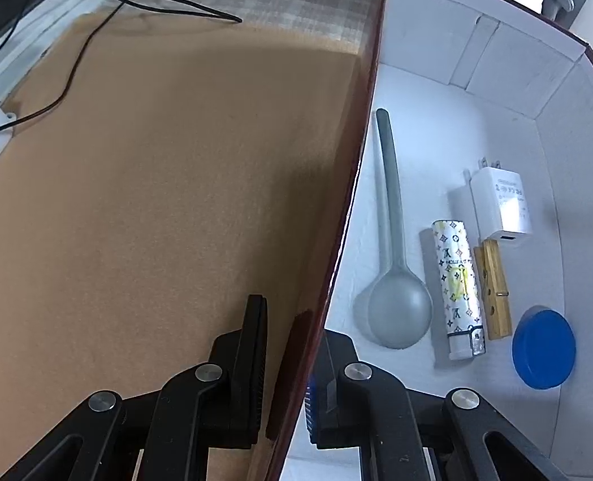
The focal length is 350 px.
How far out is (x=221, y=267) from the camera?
181 millimetres

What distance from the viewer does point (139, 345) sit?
0.523 ft

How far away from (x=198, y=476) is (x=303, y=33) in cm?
32.6

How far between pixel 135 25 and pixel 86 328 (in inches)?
11.40

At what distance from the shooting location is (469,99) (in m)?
0.262

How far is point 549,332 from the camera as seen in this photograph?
6.60 inches

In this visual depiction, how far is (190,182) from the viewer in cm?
20.1

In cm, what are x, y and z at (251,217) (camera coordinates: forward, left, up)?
(19.5, 2.6, 1.3)

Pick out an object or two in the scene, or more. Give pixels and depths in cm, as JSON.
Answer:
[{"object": "patterned lighter", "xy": [456, 287], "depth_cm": 17.8}, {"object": "wooden clothespin", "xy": [496, 292], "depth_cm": 17.6}, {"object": "grey spoon", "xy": [394, 247], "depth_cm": 19.4}, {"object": "white charger", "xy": [504, 208], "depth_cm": 18.8}, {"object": "blue lid", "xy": [544, 354], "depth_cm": 16.1}, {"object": "brown mat", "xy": [120, 208], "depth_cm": 18.9}]

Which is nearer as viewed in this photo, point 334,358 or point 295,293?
point 334,358

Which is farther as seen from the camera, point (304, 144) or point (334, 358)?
point (304, 144)

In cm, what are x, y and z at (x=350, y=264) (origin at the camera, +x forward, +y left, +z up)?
(18.7, -2.9, -1.3)

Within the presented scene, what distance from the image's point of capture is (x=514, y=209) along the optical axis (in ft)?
0.619

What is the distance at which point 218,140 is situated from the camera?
0.216m

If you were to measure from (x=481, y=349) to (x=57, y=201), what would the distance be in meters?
0.271

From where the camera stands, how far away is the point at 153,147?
209 millimetres

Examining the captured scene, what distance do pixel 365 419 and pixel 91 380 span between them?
14.8cm

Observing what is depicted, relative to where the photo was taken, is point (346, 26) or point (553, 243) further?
point (346, 26)
